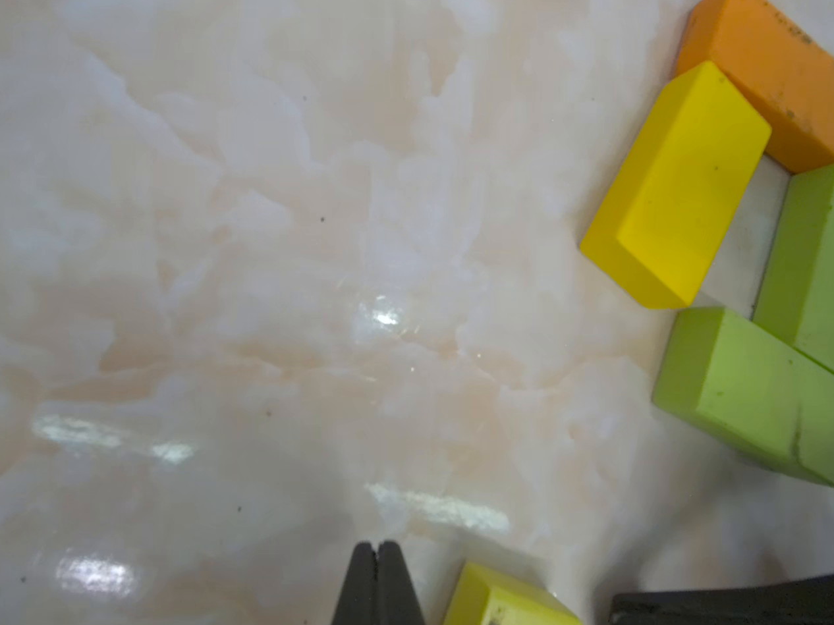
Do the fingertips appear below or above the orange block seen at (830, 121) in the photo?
Below
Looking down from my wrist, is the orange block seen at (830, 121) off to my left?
No
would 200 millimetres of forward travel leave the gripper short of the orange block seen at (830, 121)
No
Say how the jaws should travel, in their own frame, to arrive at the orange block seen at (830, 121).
Right: 140 millimetres, up: 77 millimetres, forward: 86 millimetres
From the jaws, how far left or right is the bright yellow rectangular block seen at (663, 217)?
Right: 76 millimetres
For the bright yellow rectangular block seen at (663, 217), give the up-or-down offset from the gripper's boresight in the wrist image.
Up: 57 millimetres
